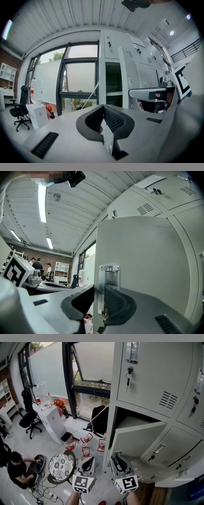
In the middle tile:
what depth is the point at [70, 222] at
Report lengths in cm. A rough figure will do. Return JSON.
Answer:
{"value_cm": 168}
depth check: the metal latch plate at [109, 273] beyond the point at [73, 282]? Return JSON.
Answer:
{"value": false}
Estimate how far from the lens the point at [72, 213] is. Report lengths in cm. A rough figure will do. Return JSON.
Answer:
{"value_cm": 139}
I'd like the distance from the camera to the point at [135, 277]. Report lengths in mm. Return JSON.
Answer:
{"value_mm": 93}
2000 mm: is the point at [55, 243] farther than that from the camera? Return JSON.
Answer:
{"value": true}
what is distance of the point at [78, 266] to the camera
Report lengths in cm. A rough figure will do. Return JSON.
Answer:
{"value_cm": 336}
